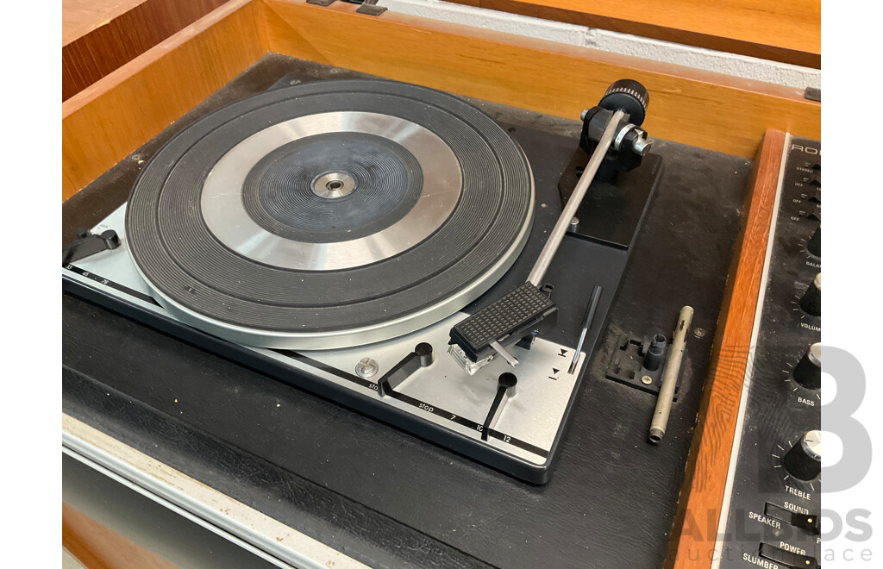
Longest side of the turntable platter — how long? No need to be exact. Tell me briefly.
At full length, the turntable platter measures close to 26 centimetres.
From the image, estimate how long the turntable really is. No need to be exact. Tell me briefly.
At its longest, the turntable measures roughly 34 centimetres.
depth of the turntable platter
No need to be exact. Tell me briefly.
Seen from the camera, the turntable platter lies at a depth of 51 centimetres.
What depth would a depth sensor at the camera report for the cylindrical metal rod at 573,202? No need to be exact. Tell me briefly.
The cylindrical metal rod at 573,202 lies at roughly 49 centimetres from the camera.
